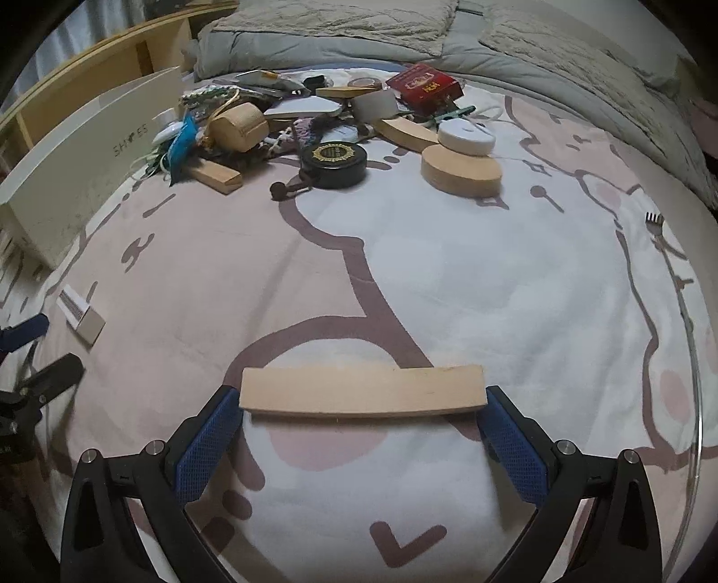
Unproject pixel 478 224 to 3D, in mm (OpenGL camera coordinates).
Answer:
(75, 54, -162)

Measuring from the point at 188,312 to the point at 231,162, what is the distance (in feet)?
0.515

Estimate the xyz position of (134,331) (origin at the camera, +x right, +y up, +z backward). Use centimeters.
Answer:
(-13.0, -1.3, -11.9)

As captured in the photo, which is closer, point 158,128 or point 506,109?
point 158,128

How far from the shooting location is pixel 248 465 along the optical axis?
9.2cm

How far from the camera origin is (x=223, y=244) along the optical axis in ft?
0.497

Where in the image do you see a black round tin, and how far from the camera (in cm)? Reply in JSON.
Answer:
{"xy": [334, 164], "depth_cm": 17.3}

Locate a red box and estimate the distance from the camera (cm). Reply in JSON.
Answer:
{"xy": [424, 85], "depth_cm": 22.2}

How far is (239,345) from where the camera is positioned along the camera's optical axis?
0.118 m

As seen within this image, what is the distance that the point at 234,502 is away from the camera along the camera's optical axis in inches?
3.26

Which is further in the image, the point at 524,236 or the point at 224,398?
the point at 524,236

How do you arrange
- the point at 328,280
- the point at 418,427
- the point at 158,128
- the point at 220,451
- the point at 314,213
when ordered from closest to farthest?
the point at 220,451
the point at 418,427
the point at 328,280
the point at 314,213
the point at 158,128

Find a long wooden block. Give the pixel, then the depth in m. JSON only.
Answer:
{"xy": [362, 389], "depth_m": 0.099}

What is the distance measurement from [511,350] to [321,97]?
0.913 ft

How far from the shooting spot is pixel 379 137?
0.761 ft

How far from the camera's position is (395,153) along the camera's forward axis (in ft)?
0.702

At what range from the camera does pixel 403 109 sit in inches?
9.49

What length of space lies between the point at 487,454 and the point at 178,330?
0.157 m

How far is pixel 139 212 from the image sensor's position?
7.18 inches

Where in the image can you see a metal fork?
[660,238]

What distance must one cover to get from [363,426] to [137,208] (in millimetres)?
270
